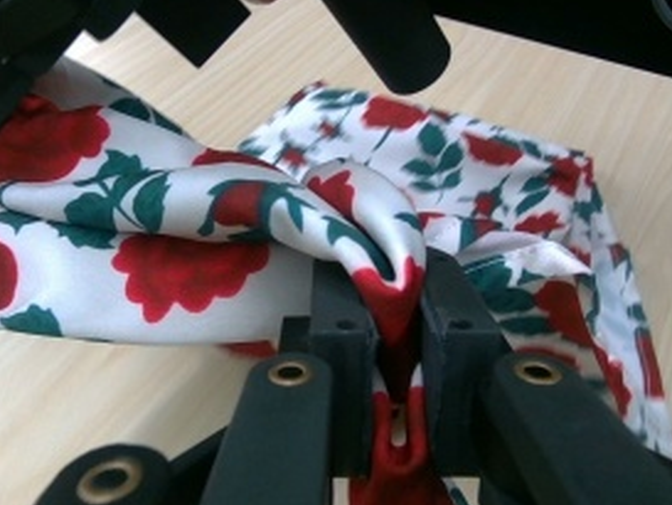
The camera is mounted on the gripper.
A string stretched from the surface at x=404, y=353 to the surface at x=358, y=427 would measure 0.016 m.
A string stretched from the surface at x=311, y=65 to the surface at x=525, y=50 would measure 0.160 m.
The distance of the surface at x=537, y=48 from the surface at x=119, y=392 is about 0.364 m.
